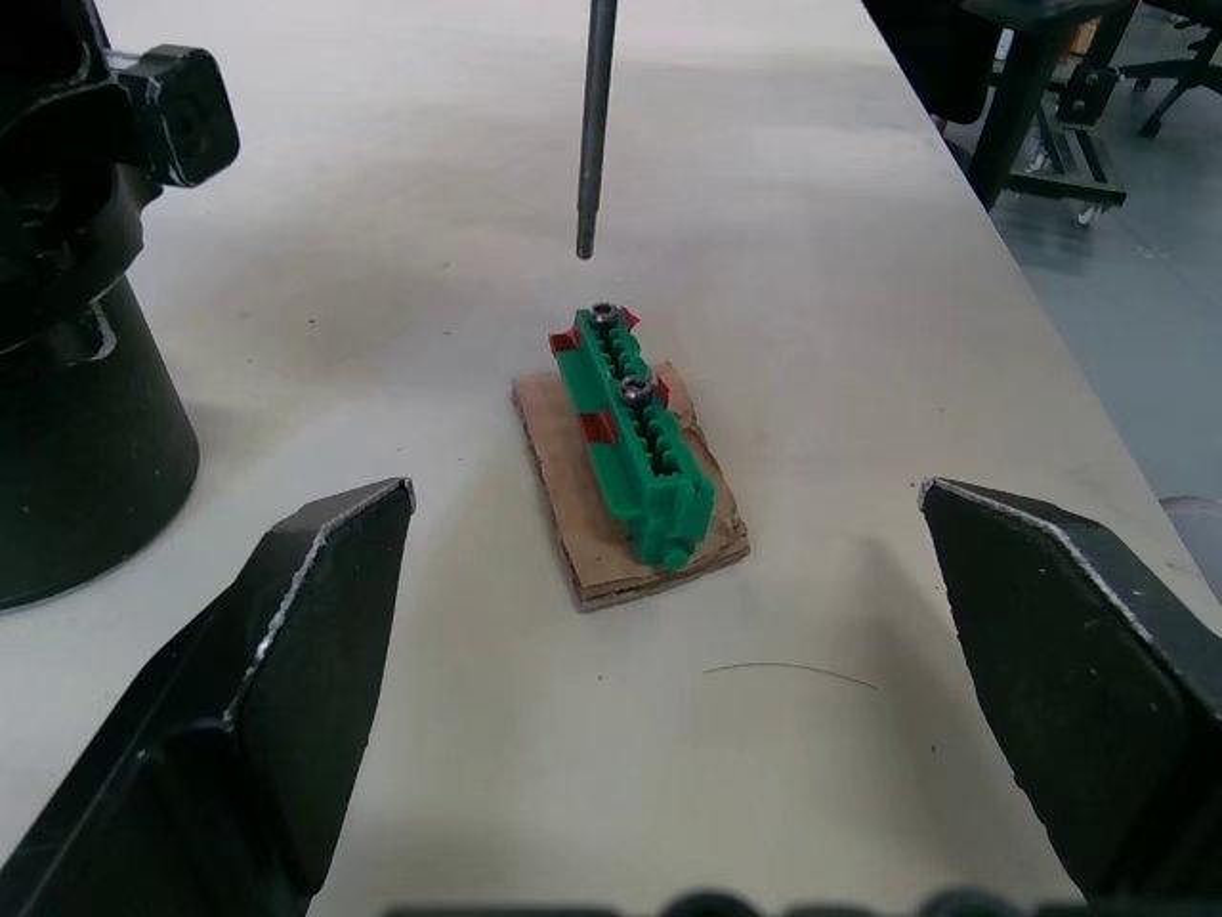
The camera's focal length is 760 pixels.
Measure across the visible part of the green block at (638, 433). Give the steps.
True size ≈ 1.4 cm
Opposite edges: (590, 458), (672, 416)
Size in the image = √((672 - 590)² + (458 - 416)²) = 92 px
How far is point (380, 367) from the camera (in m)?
0.142
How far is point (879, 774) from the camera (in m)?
0.089
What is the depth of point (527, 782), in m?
0.087
